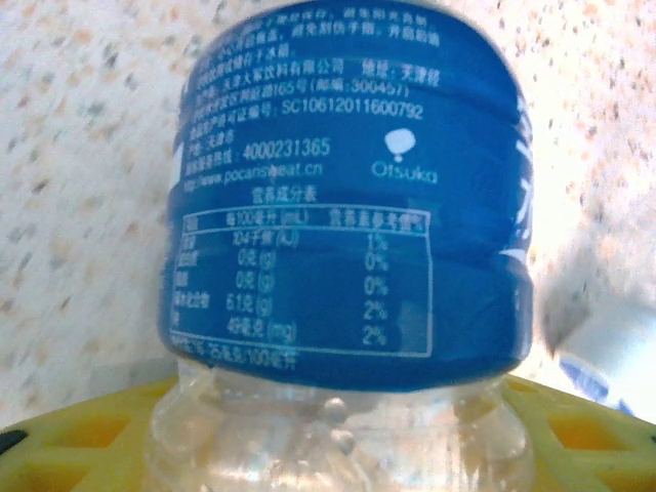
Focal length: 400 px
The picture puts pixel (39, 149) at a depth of 9.4 centimeters.
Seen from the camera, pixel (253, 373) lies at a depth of 6.2 centimeters.
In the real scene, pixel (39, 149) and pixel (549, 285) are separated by 14.8 centimeters, point to point.
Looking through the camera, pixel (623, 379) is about 10.0 centimeters away.
